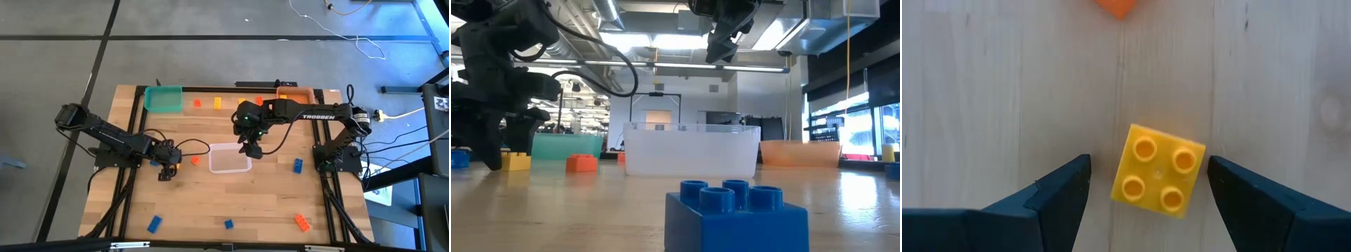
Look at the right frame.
### How big is the gap between the gripper tips and the yellow block seen at 1158,171? Report lengths in inches. Format: JSON
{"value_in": 0.8}

